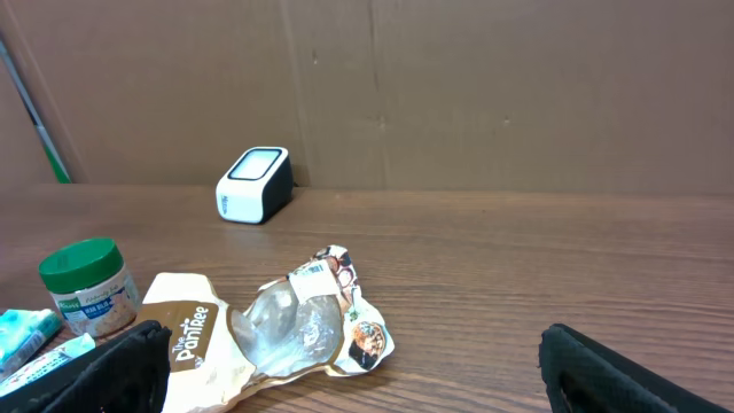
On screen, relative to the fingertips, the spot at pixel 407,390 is lower.
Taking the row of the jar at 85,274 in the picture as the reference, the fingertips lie below it.
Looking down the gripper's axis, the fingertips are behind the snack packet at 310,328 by 6 in.
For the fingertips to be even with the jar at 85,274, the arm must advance 9 in.
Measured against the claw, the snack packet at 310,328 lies left.
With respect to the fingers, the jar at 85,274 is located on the left.
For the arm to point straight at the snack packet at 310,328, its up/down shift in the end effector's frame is 6 in down.
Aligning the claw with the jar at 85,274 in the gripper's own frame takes 10 in left and 5 in down.
